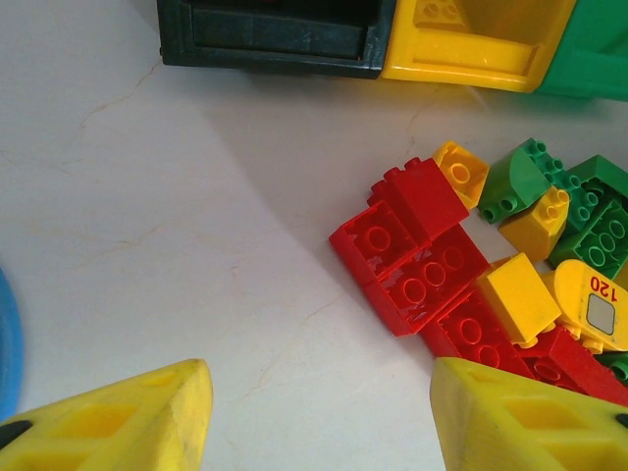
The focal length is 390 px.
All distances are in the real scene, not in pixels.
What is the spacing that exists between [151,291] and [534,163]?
0.240 m

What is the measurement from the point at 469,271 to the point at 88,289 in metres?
0.186

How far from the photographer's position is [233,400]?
17.3 cm

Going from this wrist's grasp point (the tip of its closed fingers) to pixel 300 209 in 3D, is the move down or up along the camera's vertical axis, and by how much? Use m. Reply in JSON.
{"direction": "up", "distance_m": 0.049}

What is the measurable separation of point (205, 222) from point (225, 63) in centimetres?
8.1

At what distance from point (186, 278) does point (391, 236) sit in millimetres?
103

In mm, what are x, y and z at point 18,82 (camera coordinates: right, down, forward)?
(-147, -75, 189)

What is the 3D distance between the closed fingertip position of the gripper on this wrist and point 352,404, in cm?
10.7

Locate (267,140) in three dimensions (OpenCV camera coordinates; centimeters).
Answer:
(-2.7, -5.4, 22.0)

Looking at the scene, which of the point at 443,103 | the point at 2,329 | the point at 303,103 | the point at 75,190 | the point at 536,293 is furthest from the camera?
the point at 443,103

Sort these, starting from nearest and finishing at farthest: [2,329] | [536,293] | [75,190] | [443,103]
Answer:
[2,329]
[75,190]
[536,293]
[443,103]

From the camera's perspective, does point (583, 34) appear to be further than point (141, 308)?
Yes

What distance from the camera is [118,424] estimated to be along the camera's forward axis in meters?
0.072

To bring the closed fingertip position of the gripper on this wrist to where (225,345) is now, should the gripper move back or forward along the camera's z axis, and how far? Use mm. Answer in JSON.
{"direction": "forward", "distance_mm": 86}

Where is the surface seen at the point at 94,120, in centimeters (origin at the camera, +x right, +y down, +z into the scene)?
(-11.2, -5.8, 19.5)

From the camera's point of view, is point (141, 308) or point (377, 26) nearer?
point (141, 308)

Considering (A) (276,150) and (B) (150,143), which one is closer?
(B) (150,143)

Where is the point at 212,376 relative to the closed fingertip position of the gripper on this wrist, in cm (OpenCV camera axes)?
(-4.8, 2.9, 8.0)

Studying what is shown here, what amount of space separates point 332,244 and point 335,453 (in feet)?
0.331

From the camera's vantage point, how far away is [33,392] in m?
0.152

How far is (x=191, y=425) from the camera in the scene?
81 millimetres

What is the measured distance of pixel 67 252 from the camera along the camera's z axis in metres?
0.172

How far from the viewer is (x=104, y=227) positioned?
0.180 meters

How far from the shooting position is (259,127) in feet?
0.728

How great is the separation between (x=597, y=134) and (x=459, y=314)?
232 millimetres

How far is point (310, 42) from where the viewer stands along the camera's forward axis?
0.671ft

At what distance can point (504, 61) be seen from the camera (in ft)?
0.805
